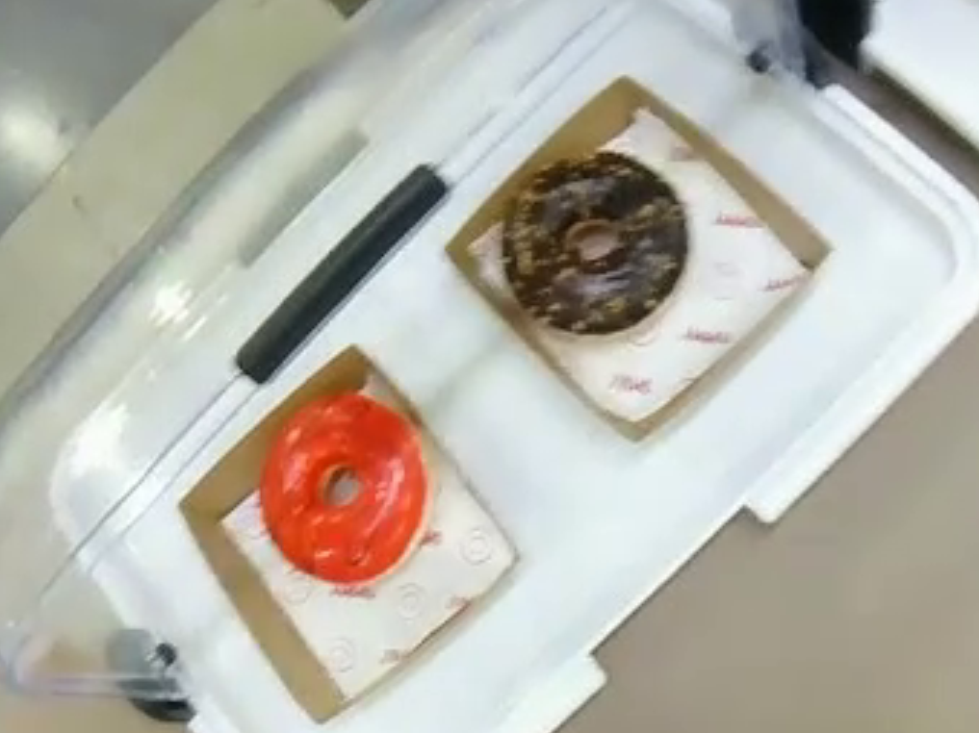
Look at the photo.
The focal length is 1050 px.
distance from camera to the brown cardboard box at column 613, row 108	49.5 centimetres.
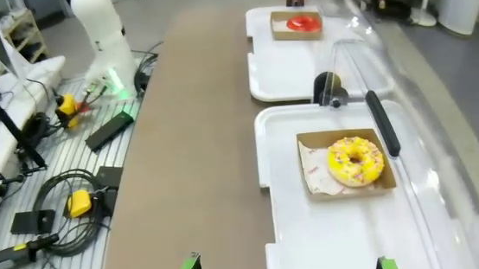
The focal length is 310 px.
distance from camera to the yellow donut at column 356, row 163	48.8 centimetres.
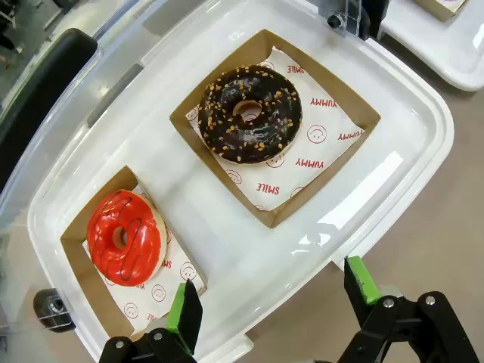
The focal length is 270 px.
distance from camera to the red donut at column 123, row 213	24.3 centimetres.
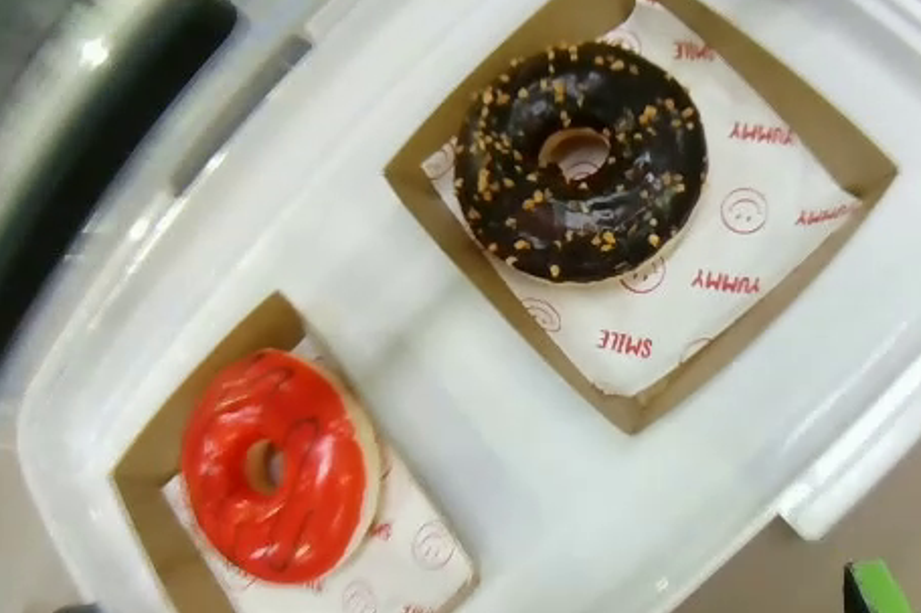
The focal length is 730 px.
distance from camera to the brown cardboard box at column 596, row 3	26.3 centimetres.
